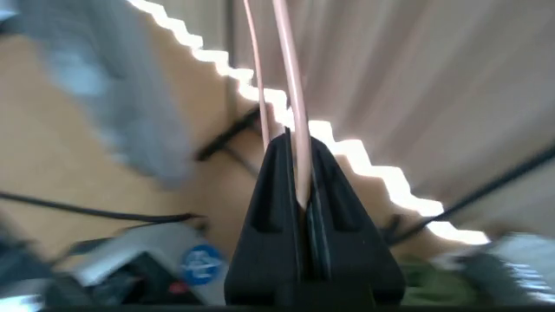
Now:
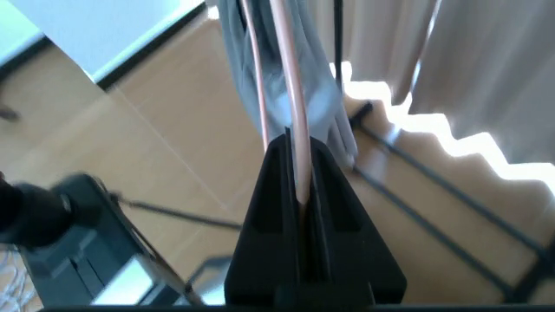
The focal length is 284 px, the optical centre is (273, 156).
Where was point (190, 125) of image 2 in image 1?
[74, 106]
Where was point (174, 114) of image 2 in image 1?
[55, 93]
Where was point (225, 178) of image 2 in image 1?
[111, 165]
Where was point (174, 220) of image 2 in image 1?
[42, 210]
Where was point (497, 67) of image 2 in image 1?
[356, 80]
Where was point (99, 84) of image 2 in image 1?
out of view
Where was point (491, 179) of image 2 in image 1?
[354, 176]
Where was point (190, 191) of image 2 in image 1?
[66, 177]
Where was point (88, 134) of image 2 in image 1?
out of view
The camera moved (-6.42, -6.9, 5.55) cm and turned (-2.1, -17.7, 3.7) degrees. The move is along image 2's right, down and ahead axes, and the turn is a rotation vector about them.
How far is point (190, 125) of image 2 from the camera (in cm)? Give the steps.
Same point in image 1: (74, 106)
Lens distortion: small
Without the rotation = (74, 106) rotated by (2.1, 17.7, -3.7) degrees = (181, 112)
Disparity in y = 112 − 125 = -13 px
Pixels from centre = 112 − 156 = -44 px
Depth = (focal length × move down − pixels from centre × move ahead) / disparity = (284 × (-6.9) − (-44) × 5.55) / (-13) = (-1959.6 − (-244.2)) / (-13) = -1715.4 / (-13) = 132.0 cm
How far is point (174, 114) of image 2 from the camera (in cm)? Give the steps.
Same point in image 1: (55, 93)
Lens distortion: small
Without the rotation = (55, 93) rotated by (2.1, 17.7, -3.7) degrees = (167, 102)
Disparity in y = 102 − 114 = -12 px
Pixels from centre = 102 − 156 = -54 px
Depth = (focal length × move down − pixels from centre × move ahead) / disparity = (284 × (-6.9) − (-54) × 5.55) / (-12) = (-1959.6 − (-299.7)) / (-12) = -1659.9 / (-12) = 138.3 cm
